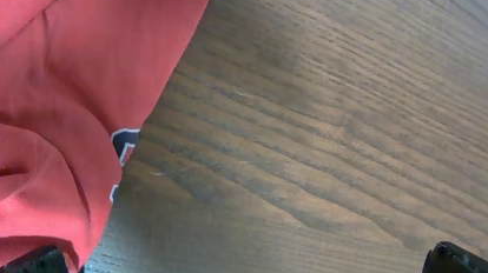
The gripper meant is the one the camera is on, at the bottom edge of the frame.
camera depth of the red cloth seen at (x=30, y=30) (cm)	15.8
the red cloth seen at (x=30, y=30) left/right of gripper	left
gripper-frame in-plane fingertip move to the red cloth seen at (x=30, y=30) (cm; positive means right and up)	-9.0, 3.9
